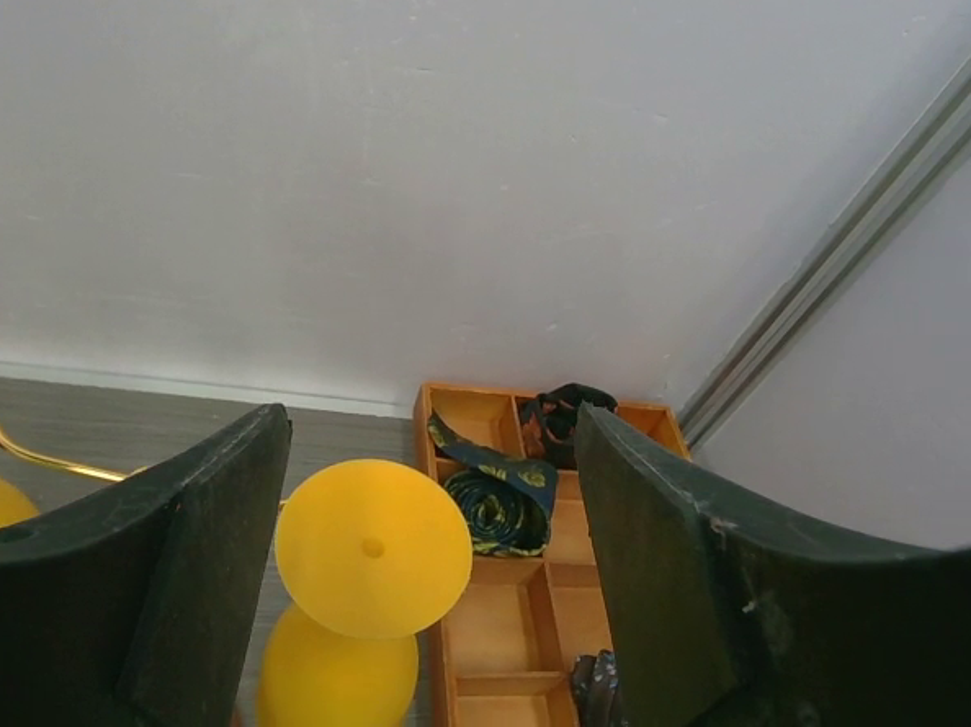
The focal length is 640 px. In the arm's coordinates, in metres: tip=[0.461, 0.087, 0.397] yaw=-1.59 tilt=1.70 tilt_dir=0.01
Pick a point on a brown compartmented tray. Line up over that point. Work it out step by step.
Brown compartmented tray: at (530, 613)
Where the gripper would land: (359, 623)
Error right in the picture ~ 0.164 m
Error up in the picture ~ 0.136 m
Picture right, in the arm's axes = (cos(yaw), sin(yaw)) = (cos(-1.59), sin(-1.59)) = (-0.019, -1.000)
Picture up, in the arm's axes = (-sin(yaw), cos(yaw)) = (1.000, -0.019)
Move = error right * picture right + error up * picture up = 0.164 * (-0.019, -1.000) + 0.136 * (1.000, -0.019) = (0.133, -0.167) m
New position = tip + move = (0.461, 0.087) + (0.133, -0.167) = (0.594, -0.080) m
Distance to move = sqrt(0.133**2 + (-0.167)**2) = 0.213 m
Lined up before moving (within 0.02 m)? 0.213 >= 0.02, so no
